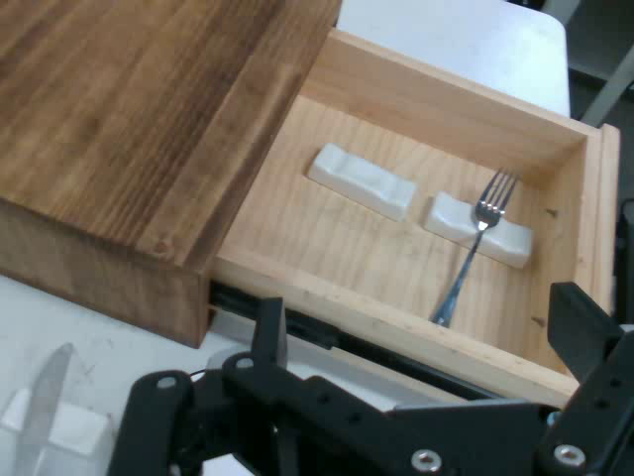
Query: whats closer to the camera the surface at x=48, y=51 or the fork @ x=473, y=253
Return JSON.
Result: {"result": "surface at x=48, y=51"}
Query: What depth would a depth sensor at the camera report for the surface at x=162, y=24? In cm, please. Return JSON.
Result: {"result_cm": 52.3}
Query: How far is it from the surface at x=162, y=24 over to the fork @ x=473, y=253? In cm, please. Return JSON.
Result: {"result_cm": 35.4}
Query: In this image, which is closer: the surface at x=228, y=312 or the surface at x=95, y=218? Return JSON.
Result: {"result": "surface at x=95, y=218"}
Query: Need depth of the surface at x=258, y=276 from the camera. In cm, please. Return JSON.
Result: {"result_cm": 44.3}
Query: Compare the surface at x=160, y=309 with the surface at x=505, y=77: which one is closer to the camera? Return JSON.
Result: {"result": "surface at x=160, y=309"}
